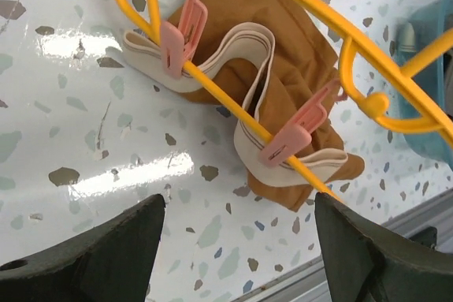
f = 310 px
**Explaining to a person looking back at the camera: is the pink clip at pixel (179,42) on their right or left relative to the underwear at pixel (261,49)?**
right

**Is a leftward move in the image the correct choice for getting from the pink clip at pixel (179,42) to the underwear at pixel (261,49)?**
no

